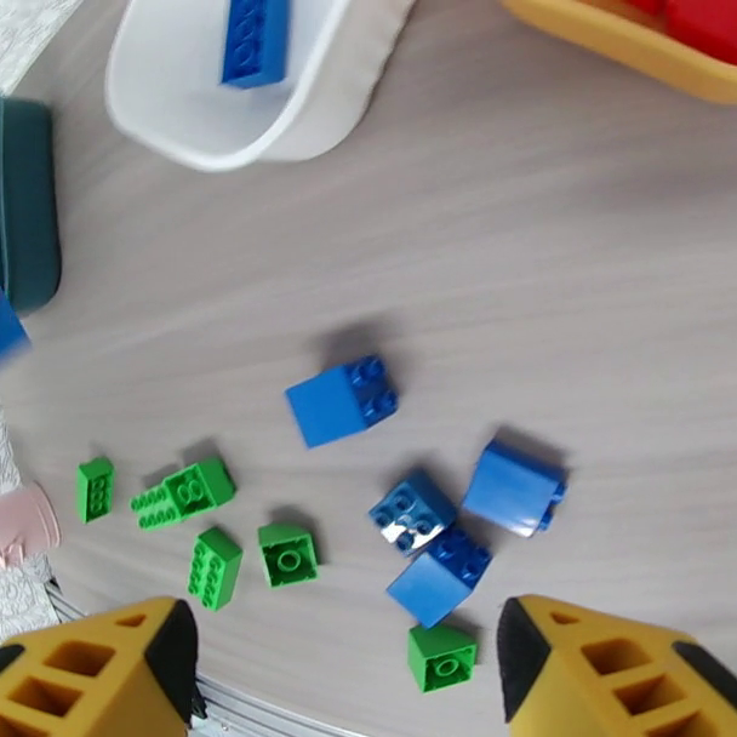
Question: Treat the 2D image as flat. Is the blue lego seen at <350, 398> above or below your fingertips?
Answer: above

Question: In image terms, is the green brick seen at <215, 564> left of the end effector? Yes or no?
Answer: yes

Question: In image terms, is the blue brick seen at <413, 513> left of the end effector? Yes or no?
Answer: no

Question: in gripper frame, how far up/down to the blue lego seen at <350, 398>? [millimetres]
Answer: 31 millimetres down

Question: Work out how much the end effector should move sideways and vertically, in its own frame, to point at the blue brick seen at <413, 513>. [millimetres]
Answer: 27 millimetres right; 85 millimetres down

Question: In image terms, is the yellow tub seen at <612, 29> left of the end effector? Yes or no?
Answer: no

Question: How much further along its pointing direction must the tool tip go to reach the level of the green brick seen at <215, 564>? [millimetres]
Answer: 178 millimetres

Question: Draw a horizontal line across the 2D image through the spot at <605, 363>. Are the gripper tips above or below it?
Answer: below

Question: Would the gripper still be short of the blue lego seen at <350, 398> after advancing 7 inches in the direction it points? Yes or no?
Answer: no

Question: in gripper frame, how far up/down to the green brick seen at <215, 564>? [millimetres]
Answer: 185 millimetres down

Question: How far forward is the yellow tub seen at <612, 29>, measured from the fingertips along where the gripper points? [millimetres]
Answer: 91 millimetres

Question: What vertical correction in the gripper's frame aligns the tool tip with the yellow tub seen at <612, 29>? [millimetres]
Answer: 128 millimetres up

